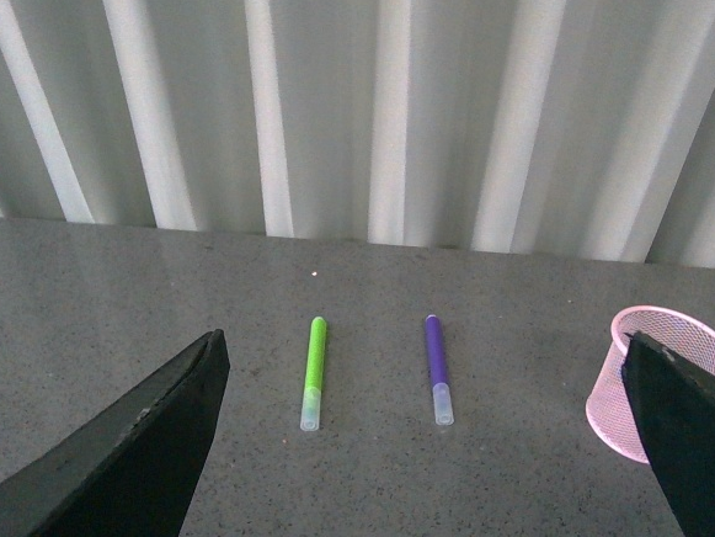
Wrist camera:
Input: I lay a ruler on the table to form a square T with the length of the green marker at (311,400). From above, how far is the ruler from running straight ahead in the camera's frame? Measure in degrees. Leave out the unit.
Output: 90
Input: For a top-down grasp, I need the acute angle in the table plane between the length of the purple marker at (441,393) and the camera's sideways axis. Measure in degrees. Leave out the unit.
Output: 87
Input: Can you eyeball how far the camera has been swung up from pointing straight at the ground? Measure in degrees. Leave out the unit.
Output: 57
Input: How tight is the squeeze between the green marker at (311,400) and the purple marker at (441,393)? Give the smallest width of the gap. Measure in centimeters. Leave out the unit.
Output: 9.9
